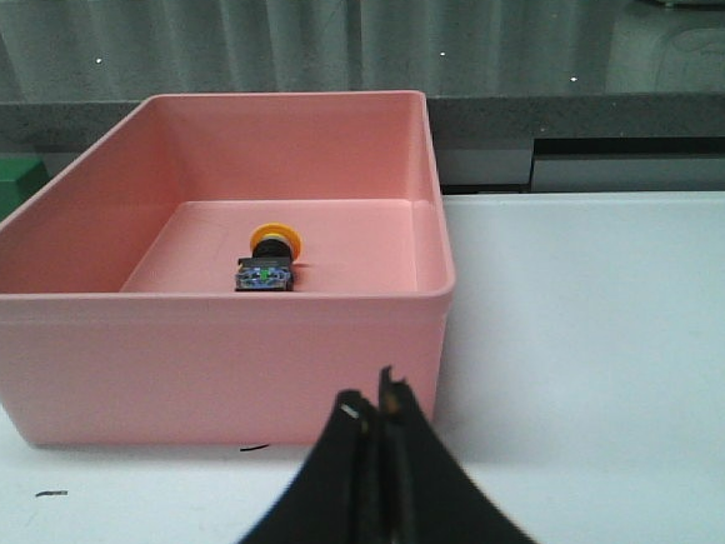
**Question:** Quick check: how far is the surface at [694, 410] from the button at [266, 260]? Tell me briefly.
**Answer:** It's about 27.7 centimeters.

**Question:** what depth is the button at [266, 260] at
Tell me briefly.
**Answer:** It's roughly 42.8 centimeters from the lens.

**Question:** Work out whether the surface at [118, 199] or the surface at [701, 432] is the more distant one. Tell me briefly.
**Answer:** The surface at [118, 199] is the more distant one.

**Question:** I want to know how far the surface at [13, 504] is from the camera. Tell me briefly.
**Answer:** The depth is 30.5 centimeters.

